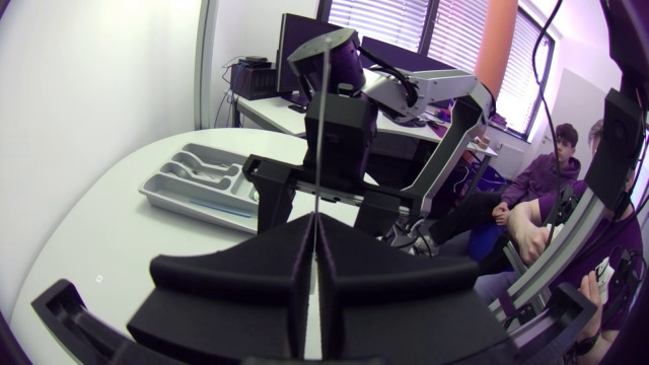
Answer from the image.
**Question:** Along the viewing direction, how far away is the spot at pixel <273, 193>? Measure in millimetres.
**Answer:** 182 millimetres

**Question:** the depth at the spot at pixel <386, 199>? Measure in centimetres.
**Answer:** 18.0 centimetres

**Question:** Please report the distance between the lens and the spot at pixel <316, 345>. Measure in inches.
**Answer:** 12.3 inches

